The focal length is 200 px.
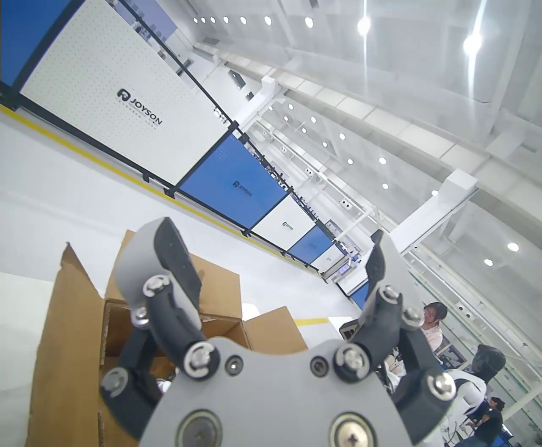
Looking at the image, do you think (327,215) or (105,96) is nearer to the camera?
(105,96)

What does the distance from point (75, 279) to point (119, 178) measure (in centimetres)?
209.9

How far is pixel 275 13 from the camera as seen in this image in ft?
18.32

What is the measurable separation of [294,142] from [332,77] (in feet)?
8.81

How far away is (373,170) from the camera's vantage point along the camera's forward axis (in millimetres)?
7100

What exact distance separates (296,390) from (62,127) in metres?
2.50

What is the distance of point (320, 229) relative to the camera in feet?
15.37

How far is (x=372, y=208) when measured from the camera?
7199mm

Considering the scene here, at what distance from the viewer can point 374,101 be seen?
5.71 m

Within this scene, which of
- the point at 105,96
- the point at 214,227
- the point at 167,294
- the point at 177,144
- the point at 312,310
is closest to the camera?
the point at 167,294

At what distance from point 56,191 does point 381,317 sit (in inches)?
72.51

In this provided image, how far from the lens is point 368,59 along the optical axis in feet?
16.18

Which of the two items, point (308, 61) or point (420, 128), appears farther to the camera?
point (308, 61)

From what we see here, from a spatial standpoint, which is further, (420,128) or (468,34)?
(420,128)

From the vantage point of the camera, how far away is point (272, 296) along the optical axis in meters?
2.79

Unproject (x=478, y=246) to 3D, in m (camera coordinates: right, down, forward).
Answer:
(6.053, 0.711, 5.721)

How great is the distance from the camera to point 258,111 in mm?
7324

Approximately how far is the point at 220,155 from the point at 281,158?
19.631ft

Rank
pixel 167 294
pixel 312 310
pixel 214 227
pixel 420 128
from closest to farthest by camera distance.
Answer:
pixel 167 294 → pixel 214 227 → pixel 312 310 → pixel 420 128

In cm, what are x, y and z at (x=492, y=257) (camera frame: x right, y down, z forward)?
(624.4, 100.6, 542.0)

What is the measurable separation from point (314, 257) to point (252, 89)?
6.69m

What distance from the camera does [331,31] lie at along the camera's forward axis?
4985 millimetres

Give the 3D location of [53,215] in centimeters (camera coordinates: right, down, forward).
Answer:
(-128.1, -4.7, 108.1)
